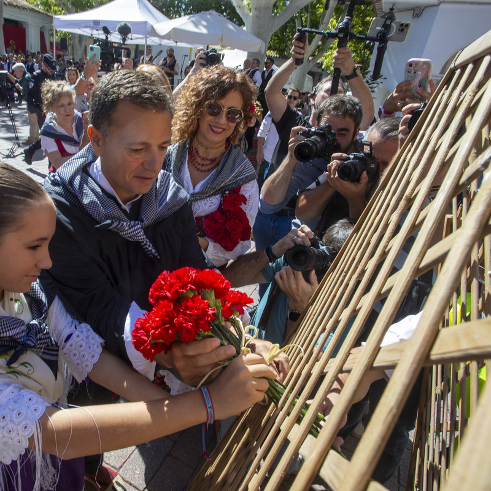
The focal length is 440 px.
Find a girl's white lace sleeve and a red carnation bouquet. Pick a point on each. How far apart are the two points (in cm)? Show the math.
Girl's white lace sleeve: at (74, 340), depth ~ 111.6 cm
Red carnation bouquet: at (198, 317), depth ~ 87.7 cm
Offset in the image plane ~ 32.2 cm
Depth offset = 111.6 - 87.7 = 23.9 cm
Distance = sqrt(offset in the image plane**2 + depth offset**2) = sqrt(32.2**2 + 23.9**2) = 40.1 cm
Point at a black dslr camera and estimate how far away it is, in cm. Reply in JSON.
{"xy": [310, 258], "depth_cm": 123.0}
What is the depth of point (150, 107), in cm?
114.2
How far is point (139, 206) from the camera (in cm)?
125.2
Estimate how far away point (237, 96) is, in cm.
177.0
